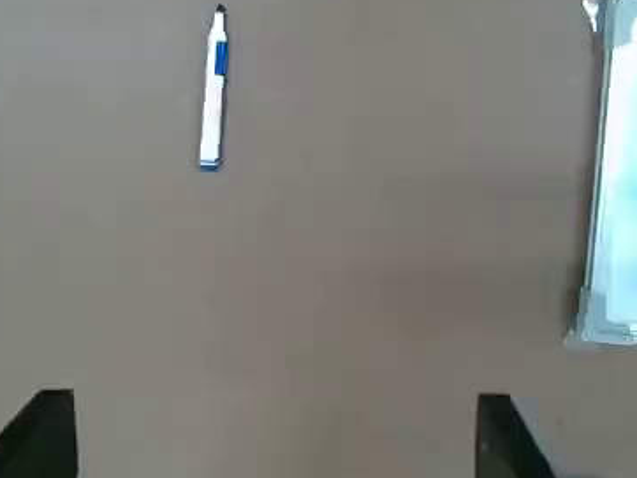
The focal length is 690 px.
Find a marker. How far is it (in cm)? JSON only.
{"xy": [217, 39], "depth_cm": 56.1}
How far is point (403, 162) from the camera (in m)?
0.579
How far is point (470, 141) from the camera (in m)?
0.577
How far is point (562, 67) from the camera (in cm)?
56.9
